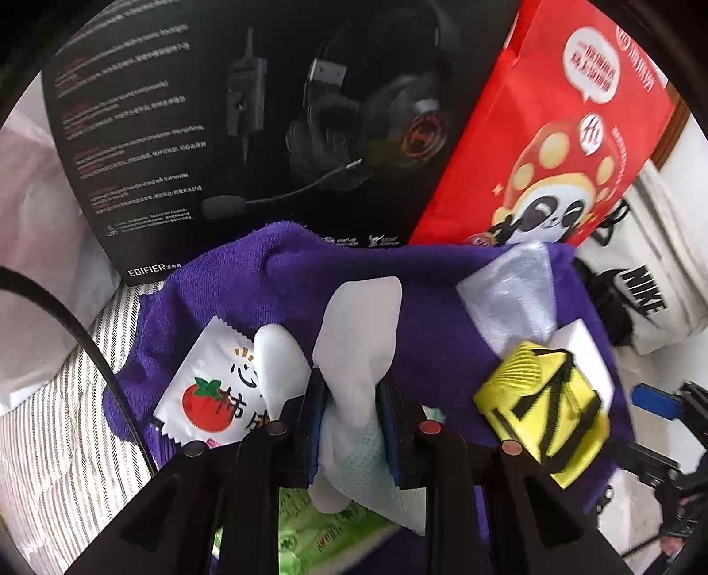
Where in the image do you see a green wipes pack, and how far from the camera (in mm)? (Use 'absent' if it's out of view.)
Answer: (x=310, y=535), 79mm
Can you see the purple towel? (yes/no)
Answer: Yes.
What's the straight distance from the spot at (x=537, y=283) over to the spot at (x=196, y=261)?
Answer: 235mm.
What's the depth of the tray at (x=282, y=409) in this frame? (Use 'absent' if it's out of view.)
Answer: absent
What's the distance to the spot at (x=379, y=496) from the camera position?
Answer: 81mm.
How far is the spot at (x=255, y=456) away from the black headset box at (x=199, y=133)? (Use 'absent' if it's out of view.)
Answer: 120mm.
